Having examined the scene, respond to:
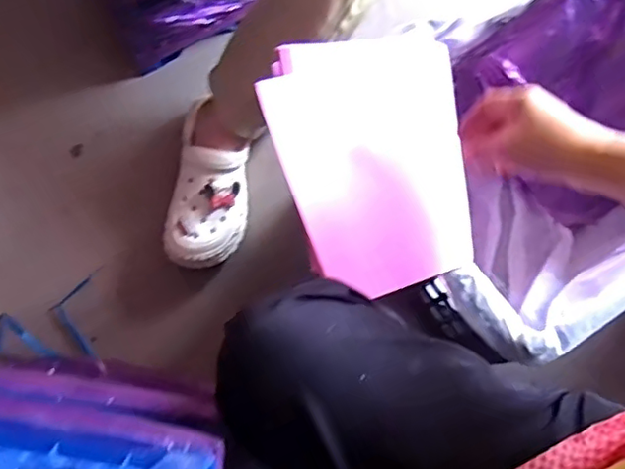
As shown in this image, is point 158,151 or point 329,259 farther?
point 158,151

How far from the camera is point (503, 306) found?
0.57m

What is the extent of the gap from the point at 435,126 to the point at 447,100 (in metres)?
0.04

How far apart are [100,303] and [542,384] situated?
2.051 ft

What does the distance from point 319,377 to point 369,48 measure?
0.36m

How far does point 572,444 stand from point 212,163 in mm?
534

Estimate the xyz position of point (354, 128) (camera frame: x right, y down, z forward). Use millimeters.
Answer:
(42, -105, 586)

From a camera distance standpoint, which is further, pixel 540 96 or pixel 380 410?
pixel 540 96

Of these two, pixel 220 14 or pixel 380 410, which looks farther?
pixel 220 14

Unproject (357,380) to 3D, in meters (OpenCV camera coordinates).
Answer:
(0.031, 0.100, 0.411)

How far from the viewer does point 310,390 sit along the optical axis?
0.41 m

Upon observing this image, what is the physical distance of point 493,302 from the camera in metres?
0.57

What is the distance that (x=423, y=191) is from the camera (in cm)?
60.0

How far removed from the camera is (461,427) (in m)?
0.42

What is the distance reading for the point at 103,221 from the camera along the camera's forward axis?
34.73 inches

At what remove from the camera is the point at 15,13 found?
97.9 cm

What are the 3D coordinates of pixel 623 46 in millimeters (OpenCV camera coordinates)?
(385, -233, 740)

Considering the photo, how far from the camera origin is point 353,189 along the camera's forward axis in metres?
0.58

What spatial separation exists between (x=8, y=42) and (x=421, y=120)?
74.4 cm

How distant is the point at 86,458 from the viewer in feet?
1.19

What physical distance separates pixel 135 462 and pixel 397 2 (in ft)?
2.75

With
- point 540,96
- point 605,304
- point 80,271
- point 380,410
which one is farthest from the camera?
point 80,271

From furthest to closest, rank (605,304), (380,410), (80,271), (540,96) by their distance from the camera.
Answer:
(80,271)
(605,304)
(540,96)
(380,410)
